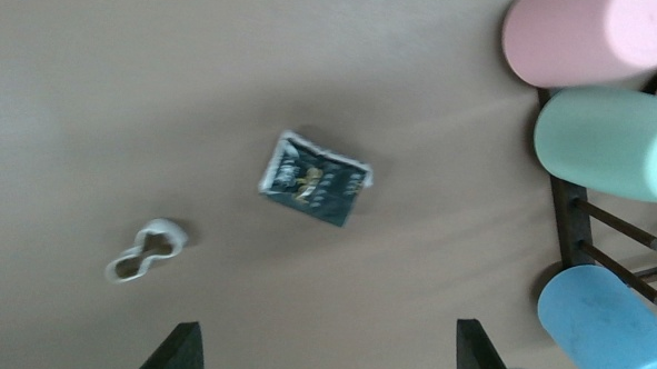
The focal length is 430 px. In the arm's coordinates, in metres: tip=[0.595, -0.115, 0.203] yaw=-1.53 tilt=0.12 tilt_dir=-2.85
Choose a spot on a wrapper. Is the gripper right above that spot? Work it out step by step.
Wrapper: at (314, 177)
Where the gripper would land: (335, 192)
Gap right in the image ~ -0.017 m
Gap up in the image ~ 0.013 m
Image right, in the arm's axes = (cos(yaw), sin(yaw)) = (cos(-1.53), sin(-1.53)) = (0.041, -0.999)
Image up, in the arm's axes = (-sin(yaw), cos(yaw)) = (0.999, 0.041)
Move = gap right * image right + gap up * image up = -0.017 * (0.041, -0.999) + 0.013 * (0.999, 0.041) = (0.012, 0.018) m
New position = tip + move = (0.595, -0.115) + (0.012, 0.018) = (0.607, -0.097) m
Length of the move = sqrt(0.012**2 + 0.018**2) = 0.022 m
Lined up (within 0.02 m)? 0.022 >= 0.02, so no
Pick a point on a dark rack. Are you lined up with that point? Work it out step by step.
Dark rack: at (570, 225)
Where the gripper would land: (335, 192)
Gap right in the image ~ 0.199 m
Gap up in the image ~ -0.034 m
Image right, in the arm's axes = (cos(yaw), sin(yaw)) = (cos(-1.53), sin(-1.53)) = (0.041, -0.999)
Image up, in the arm's axes = (-sin(yaw), cos(yaw)) = (0.999, 0.041)
Move = gap right * image right + gap up * image up = 0.199 * (0.041, -0.999) + (-0.034) * (0.999, 0.041) = (-0.026, -0.200) m
New position = tip + move = (0.595, -0.115) + (-0.026, -0.200) = (0.569, -0.315) m
Length of the move = sqrt((-0.026)**2 + (-0.200)**2) = 0.202 m
Lined up (within 0.02 m)? 0.202 >= 0.02, so no
